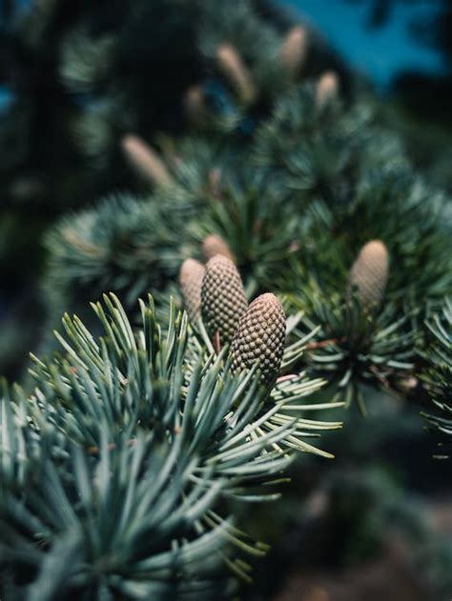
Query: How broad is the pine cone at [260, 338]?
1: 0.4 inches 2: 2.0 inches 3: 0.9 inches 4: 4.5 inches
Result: 3
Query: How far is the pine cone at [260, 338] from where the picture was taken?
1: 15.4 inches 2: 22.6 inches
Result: 1
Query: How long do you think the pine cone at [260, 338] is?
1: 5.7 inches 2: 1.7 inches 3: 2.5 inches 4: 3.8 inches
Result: 2
